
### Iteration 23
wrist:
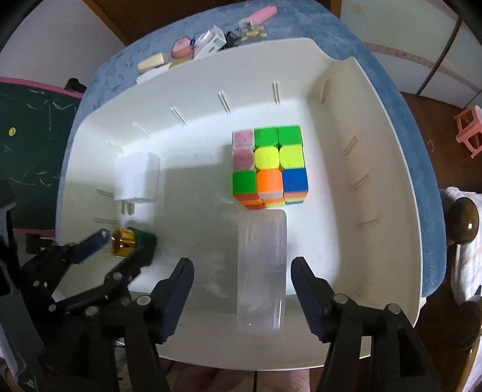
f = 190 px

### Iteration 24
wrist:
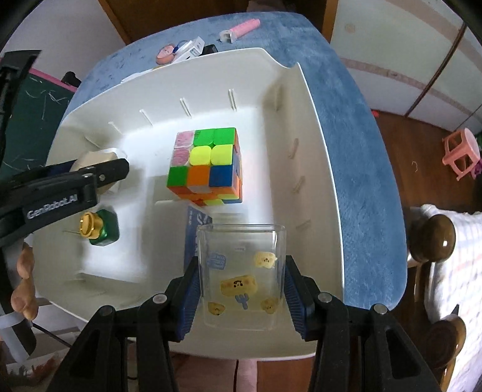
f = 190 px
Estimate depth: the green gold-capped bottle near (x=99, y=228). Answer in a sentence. The camera is 0.17m from the green gold-capped bottle near (x=99, y=228).
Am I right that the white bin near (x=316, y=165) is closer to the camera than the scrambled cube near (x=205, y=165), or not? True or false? True
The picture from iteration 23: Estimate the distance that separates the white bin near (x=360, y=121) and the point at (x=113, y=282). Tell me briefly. Best guess: 0.22m.
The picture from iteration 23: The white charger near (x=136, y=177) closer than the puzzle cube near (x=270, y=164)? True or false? False
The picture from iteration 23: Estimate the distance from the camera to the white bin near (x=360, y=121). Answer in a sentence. It's roughly 0.13m from the lens.
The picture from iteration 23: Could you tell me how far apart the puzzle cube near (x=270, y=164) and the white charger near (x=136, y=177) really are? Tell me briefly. ~0.15m
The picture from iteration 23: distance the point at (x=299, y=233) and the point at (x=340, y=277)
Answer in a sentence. I get 0.06m.
